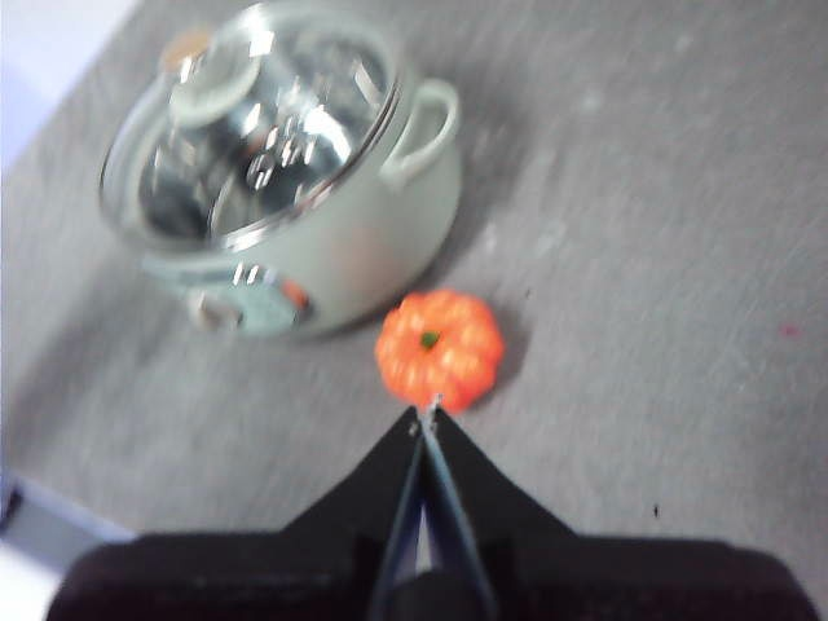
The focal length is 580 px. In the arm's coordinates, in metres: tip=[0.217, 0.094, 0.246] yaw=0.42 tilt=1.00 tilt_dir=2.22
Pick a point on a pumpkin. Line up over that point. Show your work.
Pumpkin: pixel (440, 351)
Spot straight below the gripper: (557, 585)
Gap right in the image ≈ -0.049 m
Gap up in the image ≈ 0.125 m
Image right, in the arm's axes = (cos(yaw), sin(yaw)) = (cos(0.42), sin(0.42)) = (0.913, 0.408)
Image up, in the arm's axes = (-sin(yaw), cos(yaw)) = (-0.408, 0.913)
Move = gap right · image right + gap up · image up = -0.049 · (0.913, 0.408) + 0.125 · (-0.408, 0.913) = (-0.096, 0.094) m
Target = tip + move = (0.217, 0.094) + (-0.096, 0.094) = (0.121, 0.188) m
Distance to move = √((-0.096)² + 0.094²) = 0.134 m
Already lined up (within 0.02 m)? 0.134 ≥ 0.02, so no
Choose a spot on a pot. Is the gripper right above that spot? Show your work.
Pot: pixel (351, 252)
Spot straight below the gripper: (557, 585)
Gap right in the image ≈ -0.098 m
Gap up in the image ≈ 0.185 m
Image right, in the arm's axes = (cos(yaw), sin(yaw)) = (cos(0.42), sin(0.42)) = (0.913, 0.408)
Image up, in the arm's axes = (-sin(yaw), cos(yaw)) = (-0.408, 0.913)
Move = gap right · image right + gap up · image up = -0.098 · (0.913, 0.408) + 0.185 · (-0.408, 0.913) = (-0.165, 0.129) m
Target = tip + move = (0.217, 0.094) + (-0.165, 0.129) = (0.052, 0.223) m
Distance to move = √((-0.165)² + 0.129²) = 0.209 m
Lined up (within 0.02 m)? 0.209 ≥ 0.02, so no
